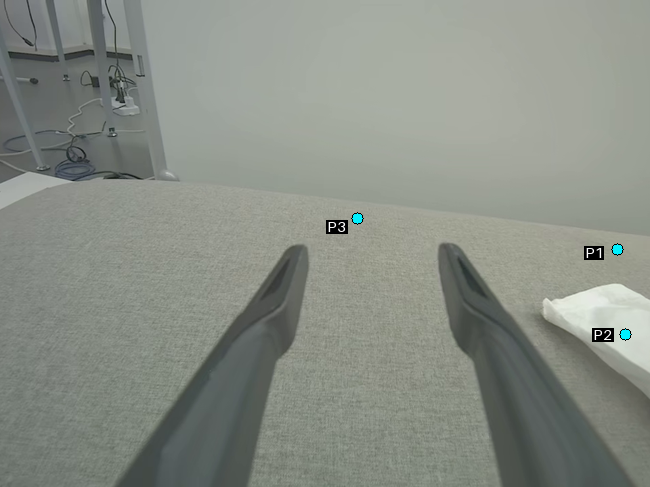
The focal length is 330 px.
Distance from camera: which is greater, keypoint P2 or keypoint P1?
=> keypoint P1
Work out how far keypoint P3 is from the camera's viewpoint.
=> about 38.4 cm
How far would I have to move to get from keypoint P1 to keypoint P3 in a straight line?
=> about 34.9 cm
